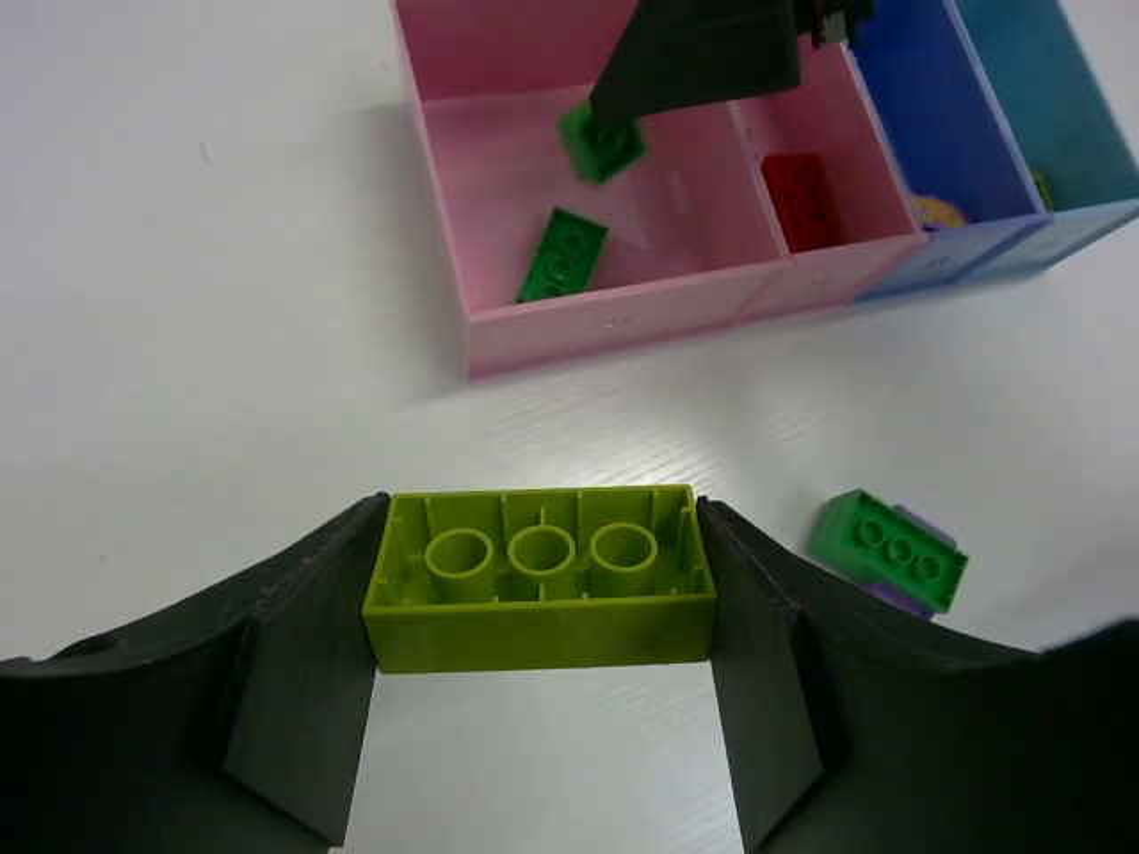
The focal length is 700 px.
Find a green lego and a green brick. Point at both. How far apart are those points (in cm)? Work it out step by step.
Green lego: pixel (540, 577), depth ≈ 12.9 cm
Green brick: pixel (602, 152), depth ≈ 29.9 cm
Offset across the image ≈ 14.7 cm
Depth offset = 29.9 - 12.9 = 17.0 cm
Distance = sqrt(offset across the image^2 + depth offset^2) = sqrt(14.7^2 + 17.0^2) = 22.5 cm
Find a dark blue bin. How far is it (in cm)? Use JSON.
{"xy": [935, 102], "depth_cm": 39.7}
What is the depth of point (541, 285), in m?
0.355
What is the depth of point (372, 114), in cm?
38.1
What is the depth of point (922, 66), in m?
0.400
